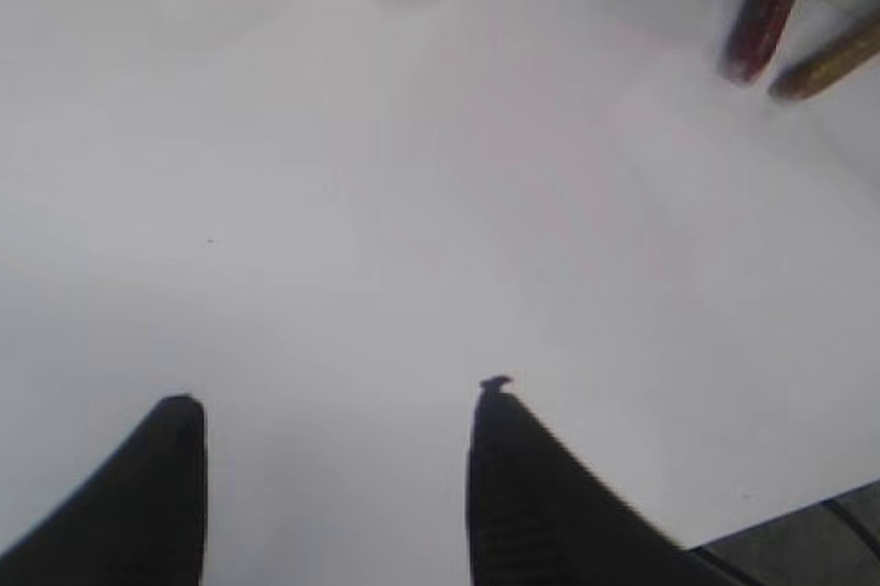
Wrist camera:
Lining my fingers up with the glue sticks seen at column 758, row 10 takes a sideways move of 16.7 cm to the right.
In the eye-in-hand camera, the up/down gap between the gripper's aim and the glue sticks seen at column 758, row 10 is 2.4 cm up.
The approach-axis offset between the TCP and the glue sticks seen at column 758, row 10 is 26.2 cm.
